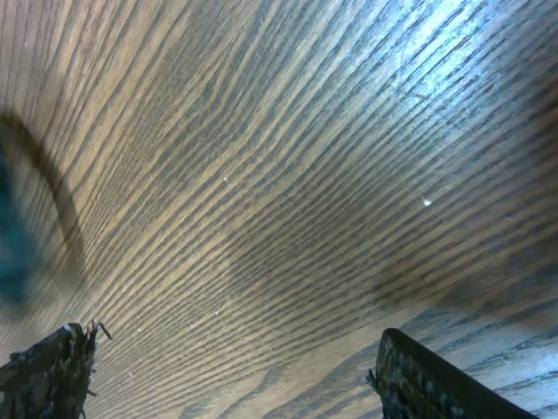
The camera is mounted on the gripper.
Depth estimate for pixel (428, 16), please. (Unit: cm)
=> roughly 8.6 cm
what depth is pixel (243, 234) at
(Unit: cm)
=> roughly 13.4 cm
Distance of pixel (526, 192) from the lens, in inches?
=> roughly 3.5 in
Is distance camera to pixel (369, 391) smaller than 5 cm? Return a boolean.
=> false
